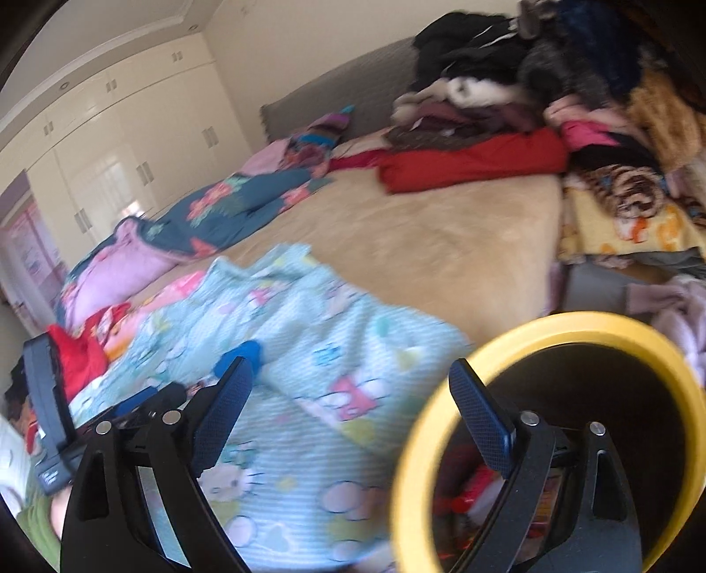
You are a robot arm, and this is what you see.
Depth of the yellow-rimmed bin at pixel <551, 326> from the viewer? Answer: It's about 18.3 cm away.
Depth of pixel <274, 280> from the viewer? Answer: It's about 46.0 cm away.
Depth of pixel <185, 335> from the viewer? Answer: It's about 37.6 cm away.
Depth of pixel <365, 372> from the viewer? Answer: It's about 23.7 cm away.
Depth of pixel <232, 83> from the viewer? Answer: It's about 206.9 cm away.
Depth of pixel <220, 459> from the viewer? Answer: It's about 20.9 cm away.
